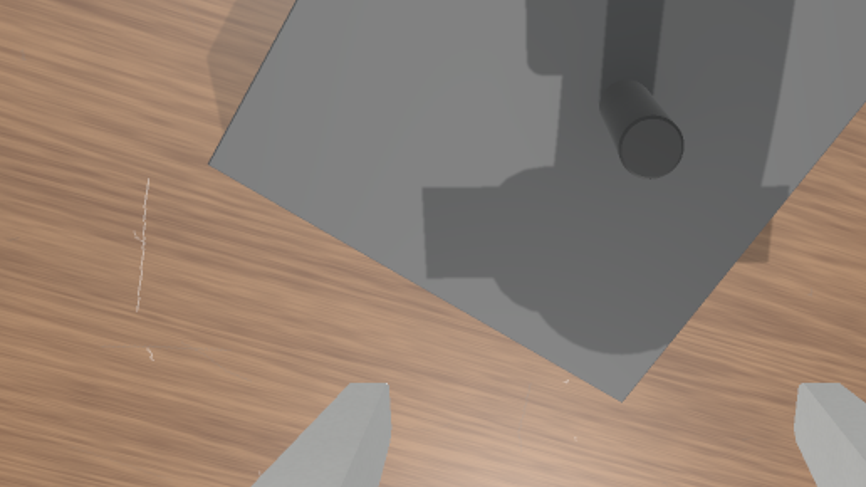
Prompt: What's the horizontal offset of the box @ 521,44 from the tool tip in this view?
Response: Maybe 0.6 in left.

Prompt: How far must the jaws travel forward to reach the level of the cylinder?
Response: 4.3 in from the fingertips.

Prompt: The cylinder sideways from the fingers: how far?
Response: My estimate is 0.8 in right.

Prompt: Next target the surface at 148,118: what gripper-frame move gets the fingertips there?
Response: The surface at 148,118 is 6.4 in left, 0.6 in up and 7.5 in forward.

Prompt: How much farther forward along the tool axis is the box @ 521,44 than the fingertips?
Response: 6.7 in more.

